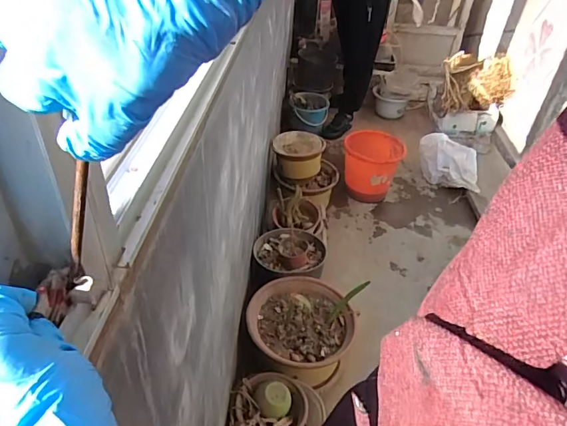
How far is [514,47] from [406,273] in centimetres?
137.1

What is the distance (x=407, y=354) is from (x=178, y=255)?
0.30m

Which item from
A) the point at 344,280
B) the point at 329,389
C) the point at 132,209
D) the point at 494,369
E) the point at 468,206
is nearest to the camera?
the point at 494,369

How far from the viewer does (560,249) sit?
157 mm

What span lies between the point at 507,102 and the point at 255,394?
2062mm

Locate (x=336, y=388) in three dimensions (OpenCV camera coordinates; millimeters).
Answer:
(162, 536, 1363)

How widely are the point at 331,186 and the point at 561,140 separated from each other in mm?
1633

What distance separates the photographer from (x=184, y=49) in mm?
140

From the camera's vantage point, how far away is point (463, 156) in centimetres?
227.4

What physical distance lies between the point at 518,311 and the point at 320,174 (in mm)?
1691

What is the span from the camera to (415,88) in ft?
8.59

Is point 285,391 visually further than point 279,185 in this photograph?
No

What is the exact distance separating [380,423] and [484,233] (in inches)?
4.71

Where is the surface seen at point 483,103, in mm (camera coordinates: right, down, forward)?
(1102, -603, 2460)

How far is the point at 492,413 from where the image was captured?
148 mm

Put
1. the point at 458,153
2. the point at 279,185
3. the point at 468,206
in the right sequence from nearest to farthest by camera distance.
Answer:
the point at 279,185 < the point at 468,206 < the point at 458,153

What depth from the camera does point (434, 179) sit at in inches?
83.90

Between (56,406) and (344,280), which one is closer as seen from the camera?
(56,406)

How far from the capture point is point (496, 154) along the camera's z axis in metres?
2.27

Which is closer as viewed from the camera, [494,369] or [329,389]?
[494,369]

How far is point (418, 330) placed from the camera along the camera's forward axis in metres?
0.20

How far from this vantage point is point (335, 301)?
1340 mm

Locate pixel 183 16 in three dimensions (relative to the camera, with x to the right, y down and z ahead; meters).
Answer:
(-0.030, -0.058, 0.133)
